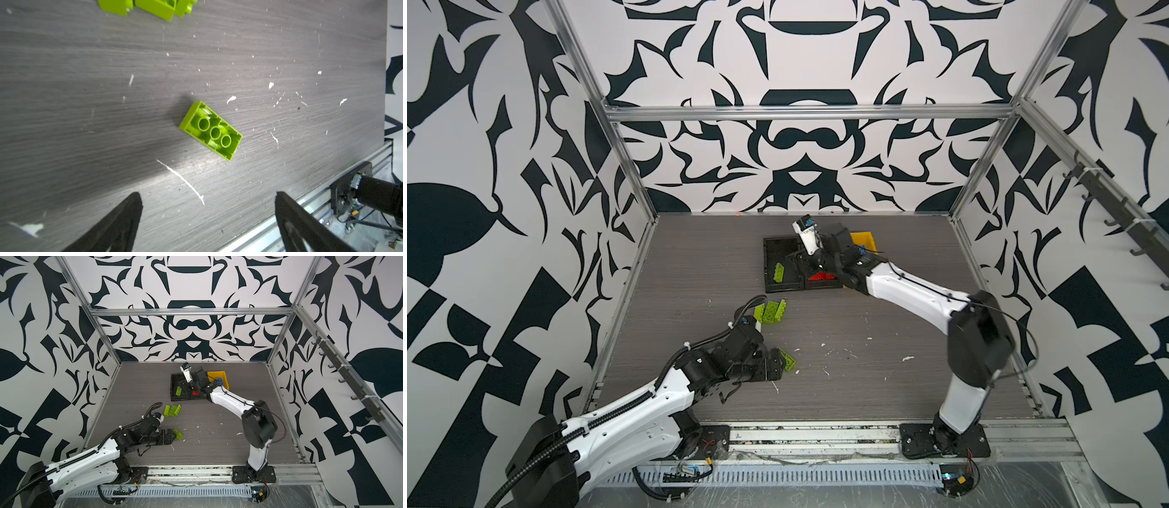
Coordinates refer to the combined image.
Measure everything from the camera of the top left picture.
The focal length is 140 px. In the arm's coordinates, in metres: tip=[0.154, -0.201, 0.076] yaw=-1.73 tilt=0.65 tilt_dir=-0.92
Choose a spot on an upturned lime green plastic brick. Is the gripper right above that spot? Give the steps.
Upturned lime green plastic brick: pixel (210, 130)
Where the gripper would land: (178, 171)
Offset right in the picture ≈ 0.027 m
Offset up in the picture ≈ 0.041 m
Picture right, in the arm's axes = (cos(yaw), sin(yaw)) = (cos(-1.73), sin(-1.73)) = (-0.159, -0.987)
Picture up, in the arm's axes = (-sin(yaw), cos(yaw)) = (0.987, -0.159)
Move = offset right × picture right + offset up × picture up = 0.027 × (-0.159, -0.987) + 0.041 × (0.987, -0.159) = (0.036, -0.033) m
Target = tip + move = (0.154, -0.201) + (0.036, -0.033) = (0.190, -0.234) m
Distance to move = √(0.036² + (-0.033)²) = 0.049 m
Lined up (within 0.02 m)? 0.049 ≥ 0.02, so no
